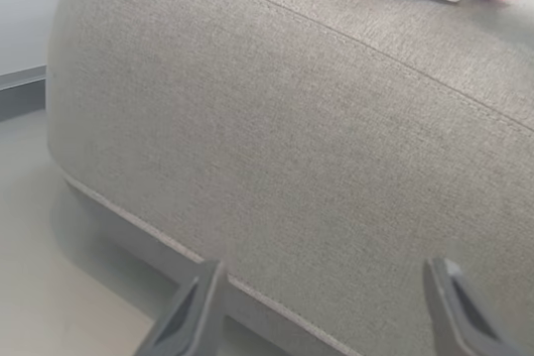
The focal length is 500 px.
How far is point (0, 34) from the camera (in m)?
0.60
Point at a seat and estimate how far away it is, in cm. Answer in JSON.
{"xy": [394, 136], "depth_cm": 30.6}
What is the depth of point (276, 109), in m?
0.33
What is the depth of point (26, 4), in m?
0.62
